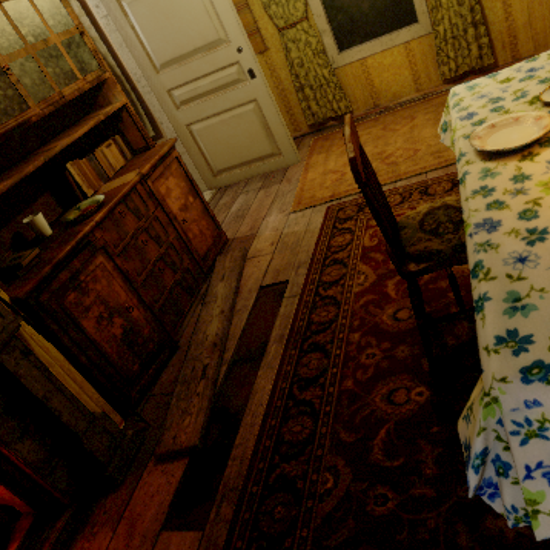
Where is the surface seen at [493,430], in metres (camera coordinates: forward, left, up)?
(1.05, -0.49, -0.34)

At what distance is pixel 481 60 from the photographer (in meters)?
4.62

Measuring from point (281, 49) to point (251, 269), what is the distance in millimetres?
2765

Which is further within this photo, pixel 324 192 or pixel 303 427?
pixel 324 192

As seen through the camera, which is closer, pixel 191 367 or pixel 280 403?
pixel 280 403

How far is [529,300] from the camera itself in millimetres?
1135

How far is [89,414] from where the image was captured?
255 cm

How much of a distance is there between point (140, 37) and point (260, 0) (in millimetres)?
1267

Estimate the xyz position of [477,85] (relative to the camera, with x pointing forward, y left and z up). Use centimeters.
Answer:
(235, -101, 94)

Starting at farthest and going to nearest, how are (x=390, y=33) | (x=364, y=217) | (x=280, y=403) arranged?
(x=390, y=33), (x=364, y=217), (x=280, y=403)

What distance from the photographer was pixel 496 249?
1.33m

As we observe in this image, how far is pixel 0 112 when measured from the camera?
2.69 meters

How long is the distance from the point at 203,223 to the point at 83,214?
1169mm

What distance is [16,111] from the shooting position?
9.07 feet

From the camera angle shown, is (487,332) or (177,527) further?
(177,527)

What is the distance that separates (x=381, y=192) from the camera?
212 centimetres

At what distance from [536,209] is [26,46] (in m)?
2.95

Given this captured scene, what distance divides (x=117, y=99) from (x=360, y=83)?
2660mm

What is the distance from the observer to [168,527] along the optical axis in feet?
7.32

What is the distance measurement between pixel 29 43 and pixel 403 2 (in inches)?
135

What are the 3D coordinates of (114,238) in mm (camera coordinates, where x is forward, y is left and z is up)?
(3119, 971, 227)

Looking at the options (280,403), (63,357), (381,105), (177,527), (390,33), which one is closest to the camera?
(177,527)

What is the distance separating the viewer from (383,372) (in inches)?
91.7
